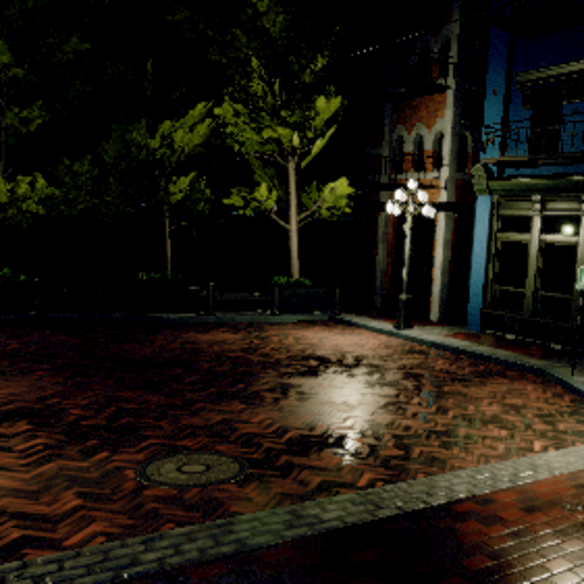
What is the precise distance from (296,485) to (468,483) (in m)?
1.69

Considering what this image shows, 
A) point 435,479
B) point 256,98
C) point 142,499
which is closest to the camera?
point 142,499

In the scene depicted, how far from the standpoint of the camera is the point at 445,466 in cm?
678

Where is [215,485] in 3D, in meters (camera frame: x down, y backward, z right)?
(1.79, -6.25, -0.68)

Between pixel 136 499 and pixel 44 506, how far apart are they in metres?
0.68

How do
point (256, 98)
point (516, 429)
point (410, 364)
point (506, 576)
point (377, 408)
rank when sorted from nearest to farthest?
1. point (506, 576)
2. point (516, 429)
3. point (377, 408)
4. point (410, 364)
5. point (256, 98)

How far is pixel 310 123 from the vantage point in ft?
57.3

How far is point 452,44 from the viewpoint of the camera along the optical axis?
18.6 m

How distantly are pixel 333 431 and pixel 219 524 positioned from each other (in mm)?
2915

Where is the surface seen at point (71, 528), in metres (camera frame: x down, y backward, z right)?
(1.83, -5.38, -1.64)

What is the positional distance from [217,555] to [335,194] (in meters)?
15.5

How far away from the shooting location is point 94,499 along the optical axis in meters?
5.96

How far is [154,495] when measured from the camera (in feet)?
19.8

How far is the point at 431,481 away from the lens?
20.7 ft

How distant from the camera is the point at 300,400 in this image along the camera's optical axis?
31.6ft

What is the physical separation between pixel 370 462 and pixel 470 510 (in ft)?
5.02

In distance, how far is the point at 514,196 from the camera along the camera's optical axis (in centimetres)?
1610

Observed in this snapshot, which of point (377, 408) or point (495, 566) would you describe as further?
point (377, 408)

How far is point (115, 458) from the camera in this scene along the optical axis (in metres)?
7.04

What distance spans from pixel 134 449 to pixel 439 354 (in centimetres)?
827

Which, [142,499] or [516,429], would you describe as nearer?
[142,499]

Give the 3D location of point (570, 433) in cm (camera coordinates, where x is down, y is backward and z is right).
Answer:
(184, -809, 364)

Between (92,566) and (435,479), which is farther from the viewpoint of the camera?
(435,479)
